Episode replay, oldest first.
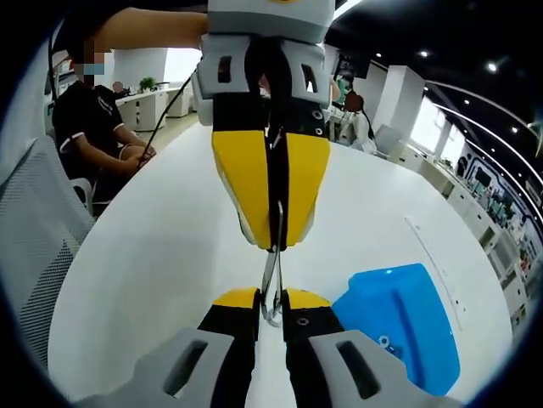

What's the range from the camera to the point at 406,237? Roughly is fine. 27 cm
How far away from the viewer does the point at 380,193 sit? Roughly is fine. 39 cm
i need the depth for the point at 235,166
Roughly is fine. 7 cm
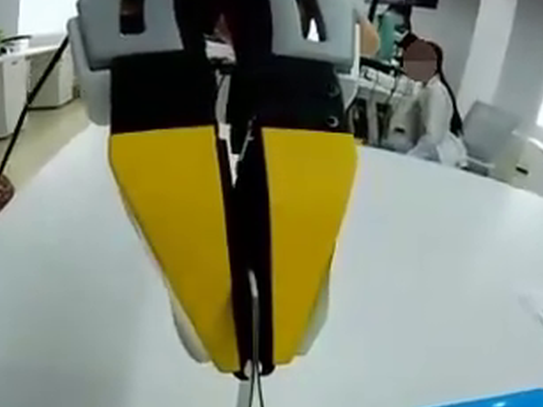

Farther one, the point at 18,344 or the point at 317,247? the point at 18,344
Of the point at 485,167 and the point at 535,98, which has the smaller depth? the point at 485,167
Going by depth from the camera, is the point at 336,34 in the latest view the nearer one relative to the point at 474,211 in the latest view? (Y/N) Y
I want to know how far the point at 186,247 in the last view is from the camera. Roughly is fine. 7 cm
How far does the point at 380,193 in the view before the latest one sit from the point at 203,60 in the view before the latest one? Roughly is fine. 44 cm
